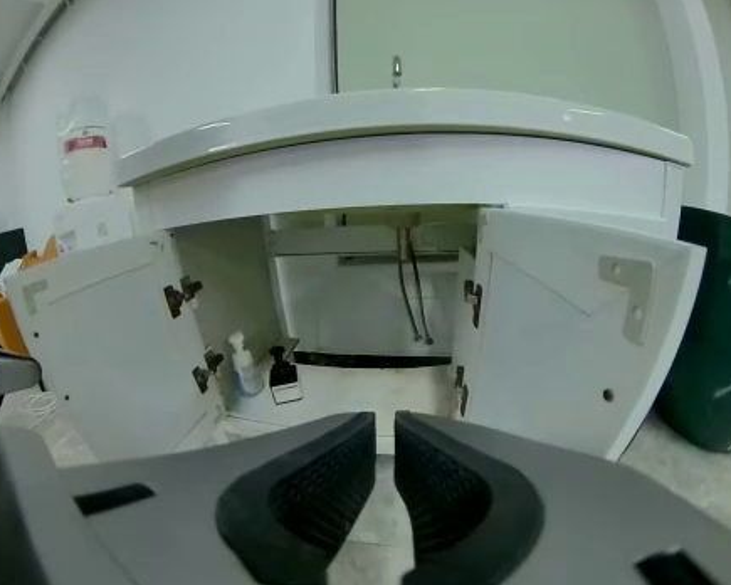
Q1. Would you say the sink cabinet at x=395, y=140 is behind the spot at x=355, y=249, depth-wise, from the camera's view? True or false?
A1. False

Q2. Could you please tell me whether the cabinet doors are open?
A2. Yes, both are open.

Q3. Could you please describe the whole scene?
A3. A white cabinet under a counter stands with both doors open, showing two pump bottles on the left and two hoses hanging down inside. A dark green container stands to the right, and a white object with a red label is by the wall on the left. Dark gripper fingers reach in from the bottom of the view.

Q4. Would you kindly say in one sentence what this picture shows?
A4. It shows a gripper in front of an open white cabinet beneath a counter, with bottles and hoses inside.

